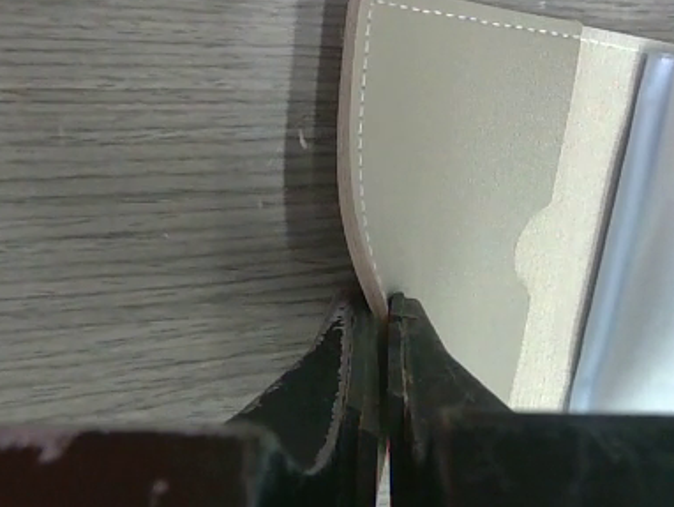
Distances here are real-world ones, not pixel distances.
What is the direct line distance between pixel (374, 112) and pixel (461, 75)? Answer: 2.0 centimetres
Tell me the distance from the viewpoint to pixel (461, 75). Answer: 14.4 centimetres
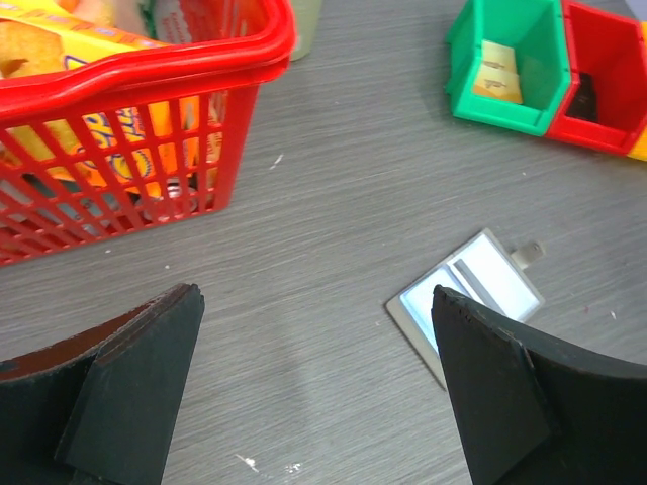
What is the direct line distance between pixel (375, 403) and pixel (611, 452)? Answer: 32.5 centimetres
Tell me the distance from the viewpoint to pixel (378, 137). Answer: 46.9 centimetres
